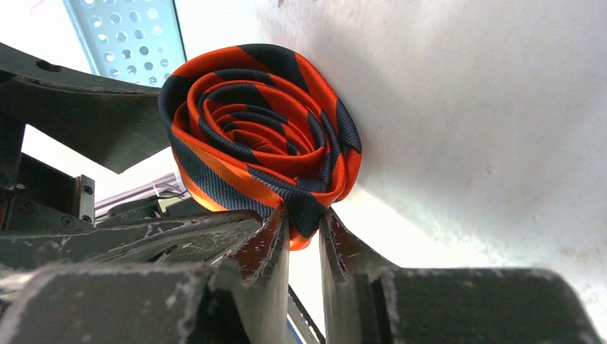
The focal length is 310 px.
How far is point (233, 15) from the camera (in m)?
0.201
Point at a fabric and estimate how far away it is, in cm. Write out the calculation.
Pixel: (264, 137)
Edge pixels: (175, 71), (340, 199)
Apparent size = sqrt((340 - 175)**2 + (199 - 71)**2) = 209 px
Real size ~ 9.3 cm
Depth = focal length * real size / apparent size = 310 * 9.3 / 209 = 13.8 cm
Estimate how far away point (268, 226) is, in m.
0.111
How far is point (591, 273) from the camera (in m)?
0.082
